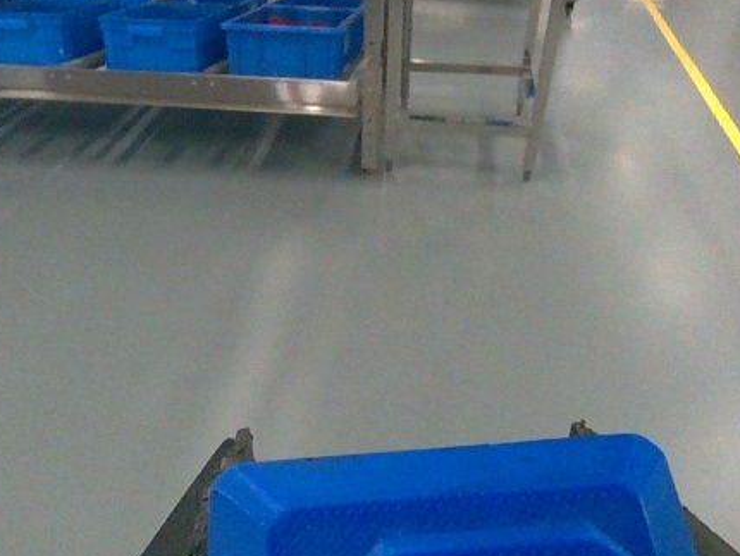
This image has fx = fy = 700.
Which object, the point at (x=365, y=472) or the point at (x=377, y=19), has more distance to the camera? The point at (x=377, y=19).
Let me know the depth of the point at (x=410, y=484). 6.5 centimetres.
Give me the range from the camera to the point at (x=410, y=501). 6.4 centimetres.
